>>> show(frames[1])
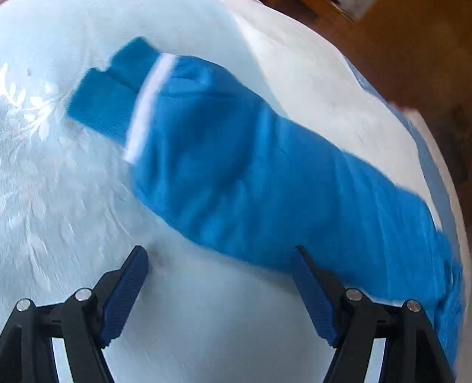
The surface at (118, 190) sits 10.7 cm from the camera.
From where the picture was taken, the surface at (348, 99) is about 28.1 cm away.
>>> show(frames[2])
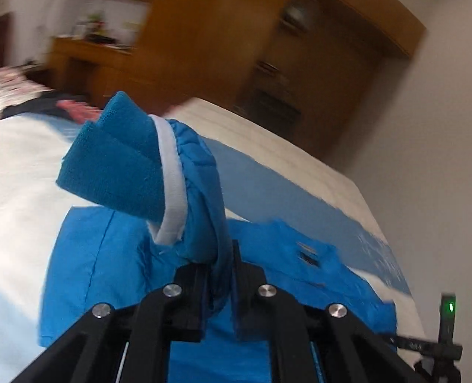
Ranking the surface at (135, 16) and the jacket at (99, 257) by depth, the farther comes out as the surface at (135, 16).
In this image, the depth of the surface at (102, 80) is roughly 176.4 cm.
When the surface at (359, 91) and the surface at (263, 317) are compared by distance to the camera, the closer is the surface at (263, 317).
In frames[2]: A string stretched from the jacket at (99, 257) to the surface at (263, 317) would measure 24.2 cm.
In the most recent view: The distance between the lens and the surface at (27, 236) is 19.8 cm.
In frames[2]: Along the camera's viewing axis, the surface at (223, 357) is 21.2 cm out.
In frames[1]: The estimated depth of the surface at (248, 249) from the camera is 12.2 cm.
